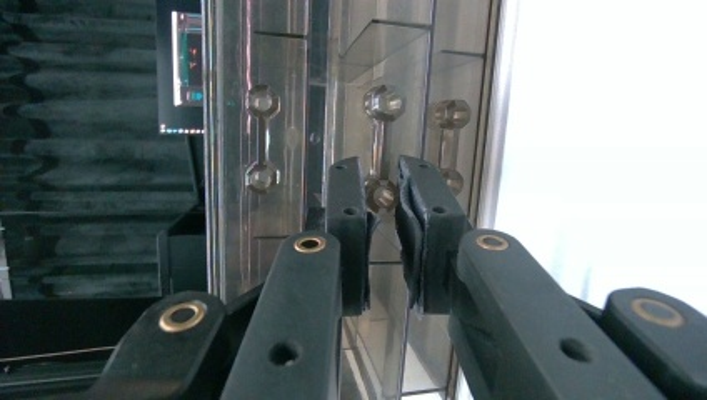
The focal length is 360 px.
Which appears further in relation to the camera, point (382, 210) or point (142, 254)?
point (142, 254)

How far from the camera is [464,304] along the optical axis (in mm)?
74

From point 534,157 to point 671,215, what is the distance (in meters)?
0.045

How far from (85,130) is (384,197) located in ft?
8.314

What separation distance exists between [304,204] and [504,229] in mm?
72

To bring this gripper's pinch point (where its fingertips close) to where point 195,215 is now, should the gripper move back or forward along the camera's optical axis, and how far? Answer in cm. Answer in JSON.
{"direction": "forward", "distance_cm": 166.6}

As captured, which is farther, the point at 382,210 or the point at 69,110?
the point at 69,110

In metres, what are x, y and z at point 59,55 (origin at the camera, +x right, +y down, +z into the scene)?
(-1.657, -0.813, 2.026)

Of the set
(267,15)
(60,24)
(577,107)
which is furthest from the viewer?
(60,24)

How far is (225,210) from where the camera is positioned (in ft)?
0.424

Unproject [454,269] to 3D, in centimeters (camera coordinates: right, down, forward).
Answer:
(2.2, 1.5, 7.8)

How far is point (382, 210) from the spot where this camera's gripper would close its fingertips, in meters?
0.015

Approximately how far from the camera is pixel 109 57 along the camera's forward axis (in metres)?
2.057

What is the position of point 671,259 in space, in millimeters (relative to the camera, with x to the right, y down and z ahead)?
(67, 13, 75)

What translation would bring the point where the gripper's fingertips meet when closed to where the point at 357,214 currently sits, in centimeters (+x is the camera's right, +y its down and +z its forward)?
(-0.9, -0.3, -3.0)

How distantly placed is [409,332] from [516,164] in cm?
7.1

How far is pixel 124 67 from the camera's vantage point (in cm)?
207.3

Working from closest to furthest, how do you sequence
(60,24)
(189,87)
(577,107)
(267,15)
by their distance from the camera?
1. (577,107)
2. (267,15)
3. (189,87)
4. (60,24)

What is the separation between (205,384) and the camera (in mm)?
52

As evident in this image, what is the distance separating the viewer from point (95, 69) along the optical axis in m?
2.055

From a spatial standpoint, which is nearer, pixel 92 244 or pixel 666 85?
pixel 666 85

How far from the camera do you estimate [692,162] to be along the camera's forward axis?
71mm

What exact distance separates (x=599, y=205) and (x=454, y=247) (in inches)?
1.68

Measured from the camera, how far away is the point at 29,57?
79.17 inches

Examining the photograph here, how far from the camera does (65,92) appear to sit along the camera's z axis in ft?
6.722

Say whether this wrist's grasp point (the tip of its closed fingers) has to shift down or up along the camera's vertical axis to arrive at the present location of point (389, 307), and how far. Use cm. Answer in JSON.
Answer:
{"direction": "down", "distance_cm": 3.5}

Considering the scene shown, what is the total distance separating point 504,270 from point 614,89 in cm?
6.0
